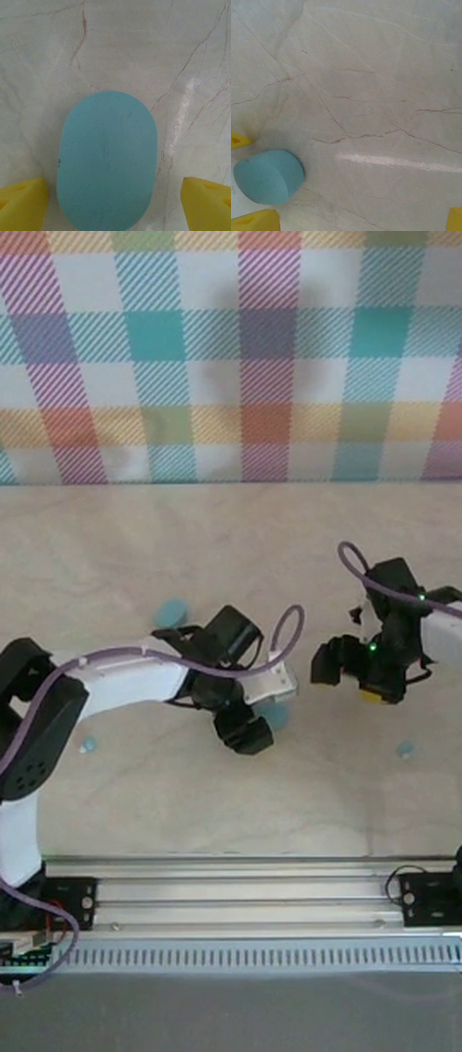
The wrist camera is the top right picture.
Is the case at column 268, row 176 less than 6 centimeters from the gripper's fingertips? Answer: no
